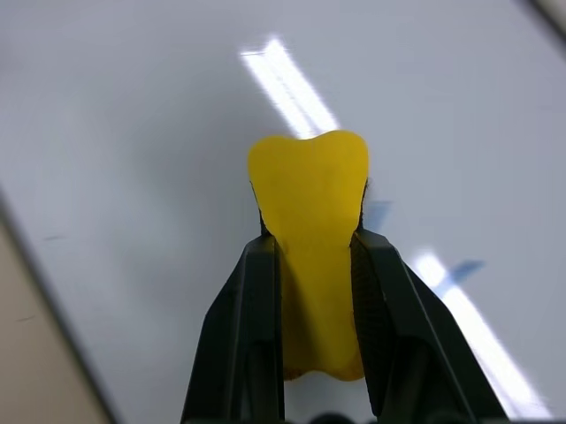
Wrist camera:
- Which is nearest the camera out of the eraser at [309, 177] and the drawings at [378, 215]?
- the eraser
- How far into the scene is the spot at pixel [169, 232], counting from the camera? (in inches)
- around 5.3 in
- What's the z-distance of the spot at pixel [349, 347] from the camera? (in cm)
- around 8.9 cm
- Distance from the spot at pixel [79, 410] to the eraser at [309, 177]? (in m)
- around 0.126 m
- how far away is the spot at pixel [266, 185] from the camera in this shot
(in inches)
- around 3.8 in
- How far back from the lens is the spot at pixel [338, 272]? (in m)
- around 0.092 m
